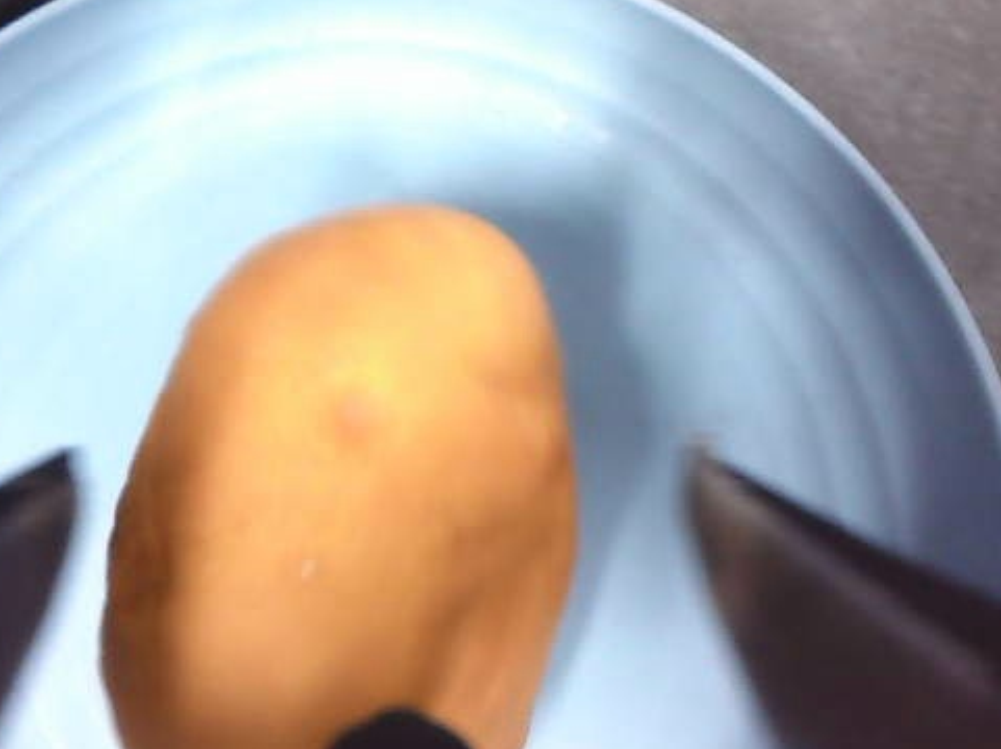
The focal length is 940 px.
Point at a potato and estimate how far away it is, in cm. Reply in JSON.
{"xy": [342, 544], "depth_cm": 10.4}
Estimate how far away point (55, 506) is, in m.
0.100
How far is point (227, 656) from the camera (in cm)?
10.5
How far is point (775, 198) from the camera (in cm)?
15.4
